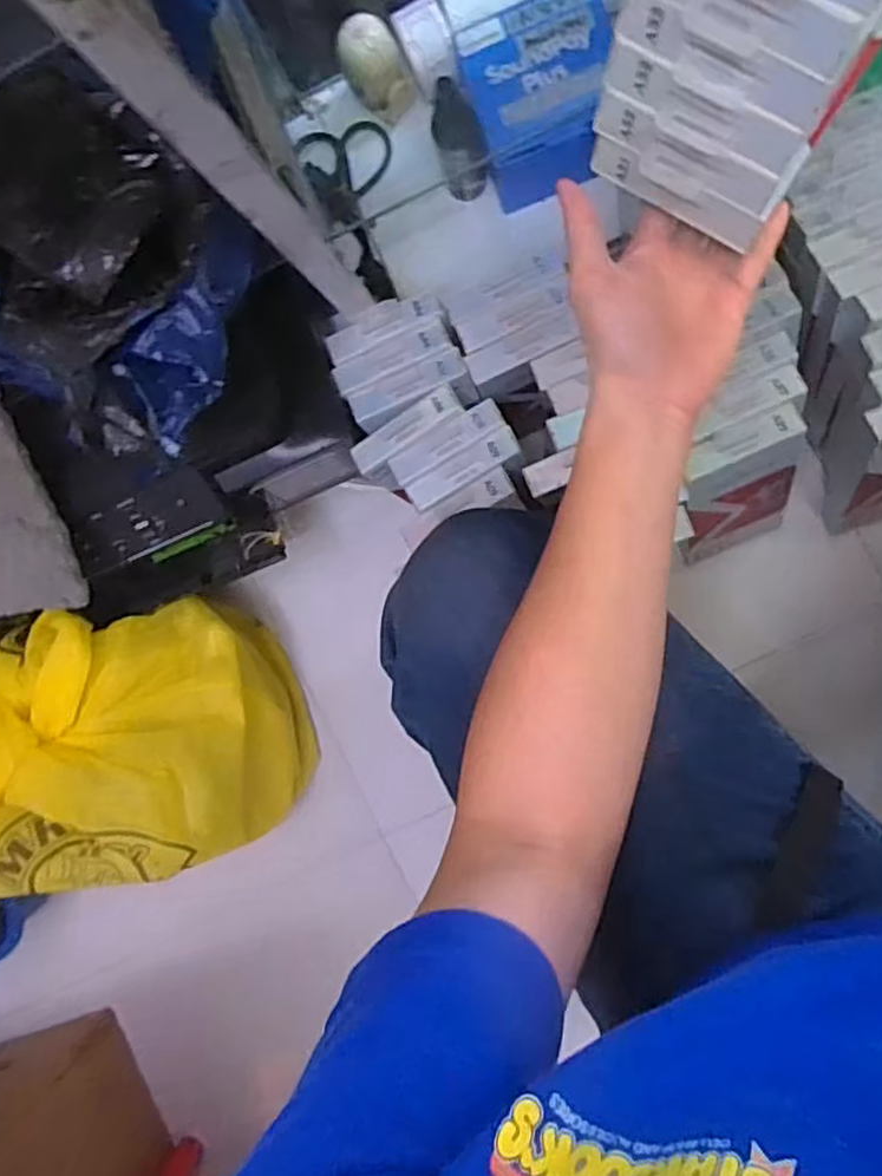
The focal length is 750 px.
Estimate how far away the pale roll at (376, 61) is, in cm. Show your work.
Opposite edges: (349, 15), (401, 118)
True span ≈ 10.5 cm
Span in the image = √((401 - 349)² + (118 - 15)²) = 115 px
Distance from the camera = focal length × true span / span in the image = 750 × 10.5 / 115 = 68.5 cm
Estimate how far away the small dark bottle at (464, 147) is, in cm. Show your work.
Opposite edges: (439, 77), (477, 199)
True span ≈ 11.3 cm
Span in the image = √((477 - 439)² + (199 - 77)²) = 128 px
Distance from the camera = focal length × true span / span in the image = 750 × 11.3 / 128 = 66.2 cm
